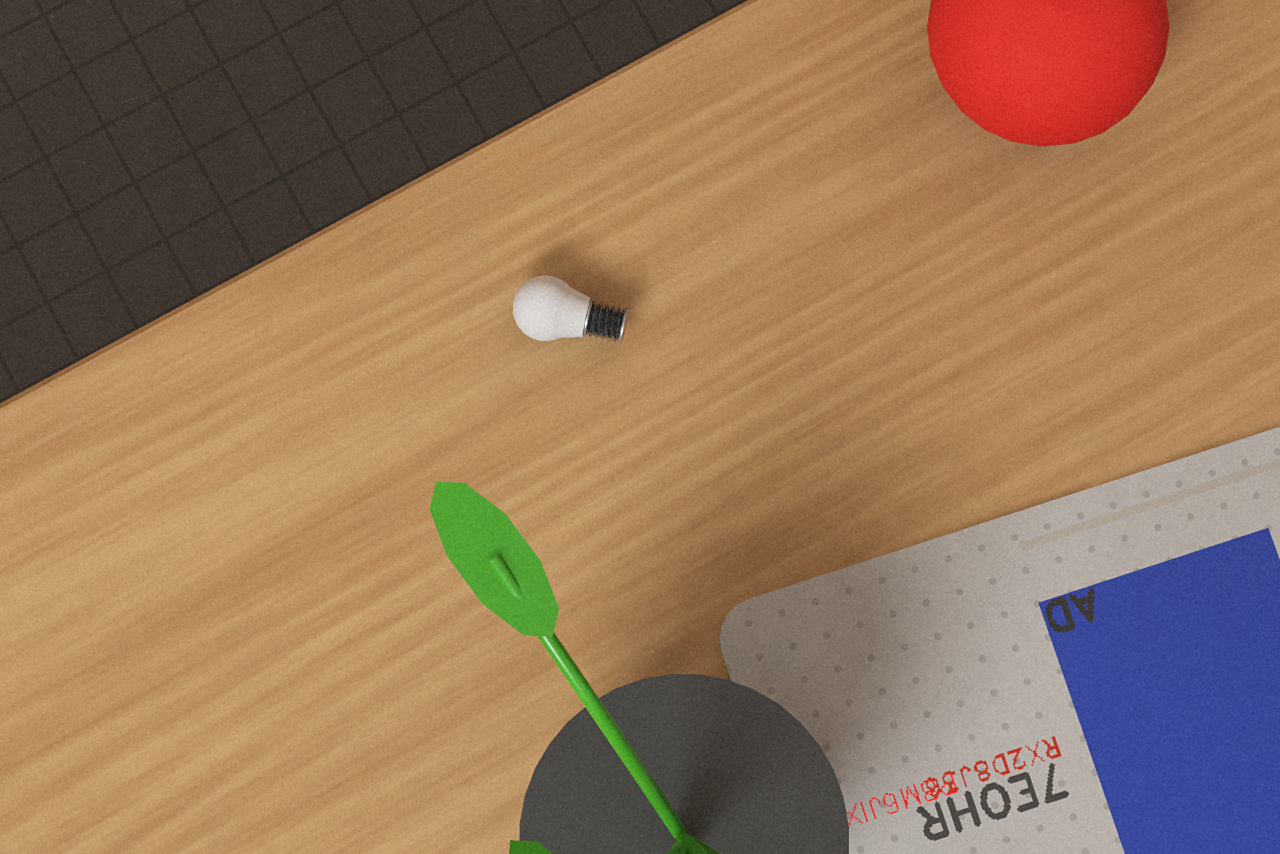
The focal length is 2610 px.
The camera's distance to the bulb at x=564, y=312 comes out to 78.0 centimetres.
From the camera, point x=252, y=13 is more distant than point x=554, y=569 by 85.8 centimetres.
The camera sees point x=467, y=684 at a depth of 78.2 centimetres.
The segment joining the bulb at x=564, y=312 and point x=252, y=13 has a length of 92.1 centimetres.
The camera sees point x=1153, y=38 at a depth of 75.5 centimetres.
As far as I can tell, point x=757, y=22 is 81.0 centimetres from the camera.
